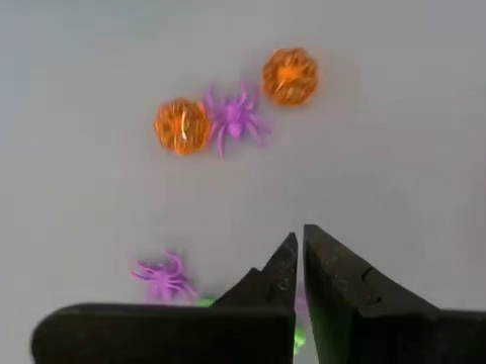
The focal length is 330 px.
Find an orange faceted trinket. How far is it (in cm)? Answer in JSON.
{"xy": [290, 72], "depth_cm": 13.4}
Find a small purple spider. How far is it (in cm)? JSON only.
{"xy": [233, 114], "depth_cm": 14.1}
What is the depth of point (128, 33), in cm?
14.3
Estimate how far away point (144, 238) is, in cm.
15.5
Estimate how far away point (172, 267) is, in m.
0.155
